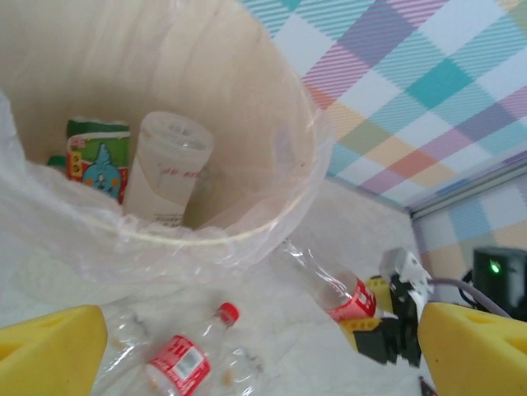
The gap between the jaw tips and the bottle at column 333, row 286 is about 33.8 cm.
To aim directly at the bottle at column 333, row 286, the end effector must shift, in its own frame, down.
